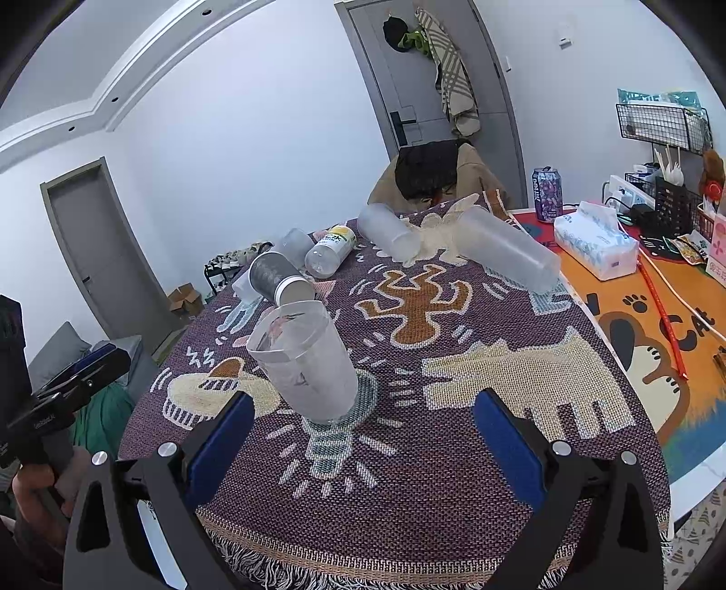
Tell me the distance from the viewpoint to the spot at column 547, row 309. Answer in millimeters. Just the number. 278
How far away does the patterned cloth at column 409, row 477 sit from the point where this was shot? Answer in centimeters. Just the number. 19
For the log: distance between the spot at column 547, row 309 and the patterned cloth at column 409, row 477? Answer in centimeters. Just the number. 24
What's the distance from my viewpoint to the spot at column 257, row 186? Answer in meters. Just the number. 1.81
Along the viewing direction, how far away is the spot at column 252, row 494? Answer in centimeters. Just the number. 20
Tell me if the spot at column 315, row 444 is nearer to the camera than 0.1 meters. No
